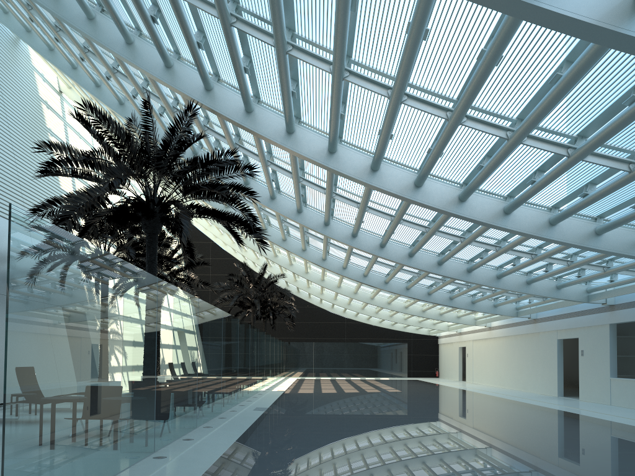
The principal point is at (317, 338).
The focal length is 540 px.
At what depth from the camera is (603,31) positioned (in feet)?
16.4

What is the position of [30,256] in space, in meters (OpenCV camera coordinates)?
(-2.43, -0.69, 4.56)

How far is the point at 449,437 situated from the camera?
1020 centimetres

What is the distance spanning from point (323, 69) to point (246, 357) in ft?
38.3

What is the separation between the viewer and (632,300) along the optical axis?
52.9 feet

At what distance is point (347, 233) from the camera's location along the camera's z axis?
56.5 feet

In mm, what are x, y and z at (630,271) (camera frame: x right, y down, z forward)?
(8241, -1760, 14241)

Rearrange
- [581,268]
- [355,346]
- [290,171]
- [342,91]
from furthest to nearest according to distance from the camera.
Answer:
[355,346], [581,268], [290,171], [342,91]

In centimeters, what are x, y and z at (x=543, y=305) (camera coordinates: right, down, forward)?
(938, -138, 2244)

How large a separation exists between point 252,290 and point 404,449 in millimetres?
34275

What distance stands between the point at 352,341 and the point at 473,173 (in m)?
31.6

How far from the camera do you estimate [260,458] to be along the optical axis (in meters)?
7.97

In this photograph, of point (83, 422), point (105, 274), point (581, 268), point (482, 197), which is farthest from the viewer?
point (581, 268)

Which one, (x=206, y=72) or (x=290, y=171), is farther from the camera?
(x=290, y=171)

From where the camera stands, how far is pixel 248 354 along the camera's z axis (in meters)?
19.3

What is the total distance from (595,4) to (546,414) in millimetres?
11514

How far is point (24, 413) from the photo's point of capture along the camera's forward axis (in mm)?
4496

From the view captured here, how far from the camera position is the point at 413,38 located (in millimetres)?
6541

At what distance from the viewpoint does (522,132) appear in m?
7.76

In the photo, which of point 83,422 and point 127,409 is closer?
point 83,422

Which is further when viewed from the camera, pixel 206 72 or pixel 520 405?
pixel 520 405

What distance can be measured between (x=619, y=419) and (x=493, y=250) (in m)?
5.28

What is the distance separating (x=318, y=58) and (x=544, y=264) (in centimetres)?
1037
